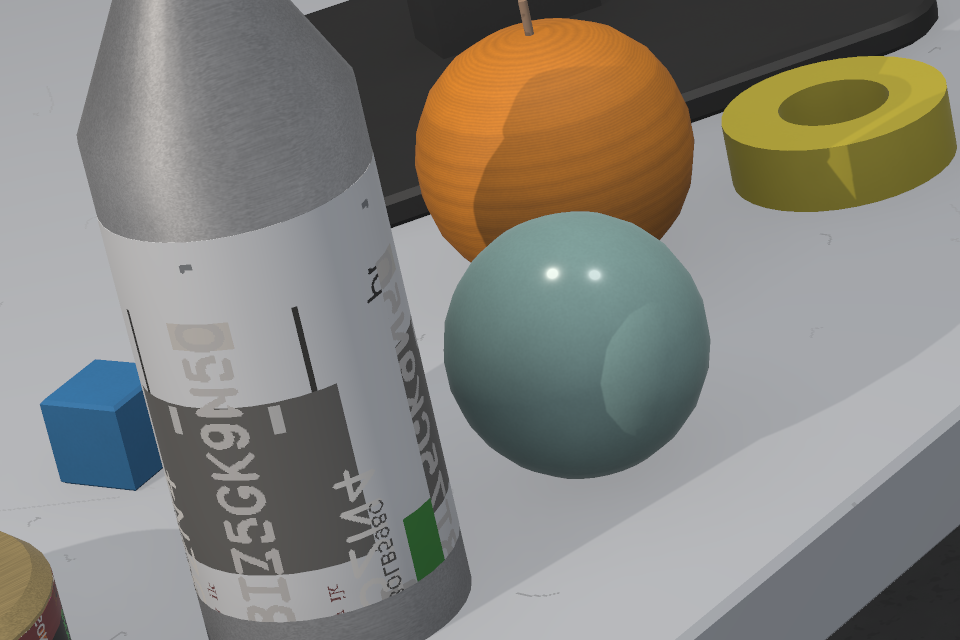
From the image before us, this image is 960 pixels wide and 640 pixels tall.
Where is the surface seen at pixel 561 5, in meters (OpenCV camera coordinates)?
(0.026, -0.099, 1.322)

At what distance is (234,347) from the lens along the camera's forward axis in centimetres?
95.5

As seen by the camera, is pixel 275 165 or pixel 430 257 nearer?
pixel 275 165

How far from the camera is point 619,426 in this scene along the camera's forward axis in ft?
3.355

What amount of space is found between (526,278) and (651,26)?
295 millimetres

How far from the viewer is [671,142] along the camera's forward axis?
113.6cm

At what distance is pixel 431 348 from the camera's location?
1.144m

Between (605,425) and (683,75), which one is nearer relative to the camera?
(605,425)

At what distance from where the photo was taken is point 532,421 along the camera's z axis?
1022mm

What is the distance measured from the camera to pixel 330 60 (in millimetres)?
956

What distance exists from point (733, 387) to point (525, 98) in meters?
0.101

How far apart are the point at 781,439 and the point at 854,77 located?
0.613ft

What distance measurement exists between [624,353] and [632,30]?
303 mm

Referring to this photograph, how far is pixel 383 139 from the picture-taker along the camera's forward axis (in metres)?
1.262

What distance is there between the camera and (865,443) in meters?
1.041

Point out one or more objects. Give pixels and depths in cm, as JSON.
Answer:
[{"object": "ball", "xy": [576, 345], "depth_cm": 101.4}, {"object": "block", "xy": [102, 428], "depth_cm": 109.5}]

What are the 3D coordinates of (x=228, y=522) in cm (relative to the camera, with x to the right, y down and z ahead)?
(-5.9, 4.7, 97.9)

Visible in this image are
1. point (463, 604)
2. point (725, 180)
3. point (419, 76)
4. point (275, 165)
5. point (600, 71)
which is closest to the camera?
point (275, 165)
